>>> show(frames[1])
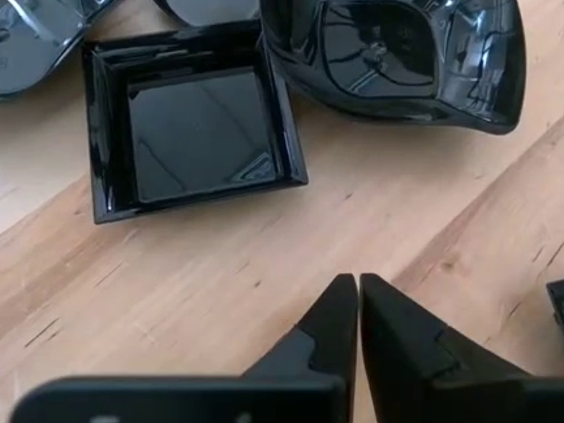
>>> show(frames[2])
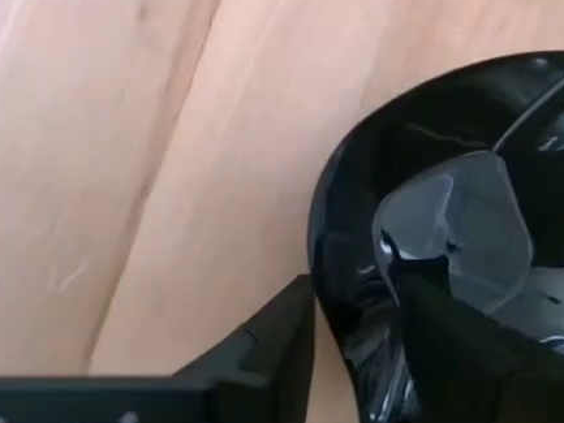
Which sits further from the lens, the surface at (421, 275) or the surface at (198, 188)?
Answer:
surface at (198, 188)
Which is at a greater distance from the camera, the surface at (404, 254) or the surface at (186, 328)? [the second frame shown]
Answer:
surface at (186, 328)
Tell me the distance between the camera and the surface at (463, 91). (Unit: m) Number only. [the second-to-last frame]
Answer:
0.135
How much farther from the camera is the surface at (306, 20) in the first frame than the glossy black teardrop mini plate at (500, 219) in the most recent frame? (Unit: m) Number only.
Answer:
0.055
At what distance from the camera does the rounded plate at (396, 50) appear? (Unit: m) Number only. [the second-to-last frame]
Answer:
0.155
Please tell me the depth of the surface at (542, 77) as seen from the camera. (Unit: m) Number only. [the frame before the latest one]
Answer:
0.153
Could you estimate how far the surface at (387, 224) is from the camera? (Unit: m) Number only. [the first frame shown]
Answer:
0.138
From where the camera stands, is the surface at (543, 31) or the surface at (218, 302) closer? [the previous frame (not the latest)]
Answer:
surface at (218, 302)
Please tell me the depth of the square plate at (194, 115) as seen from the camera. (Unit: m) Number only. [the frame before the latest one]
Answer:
0.150
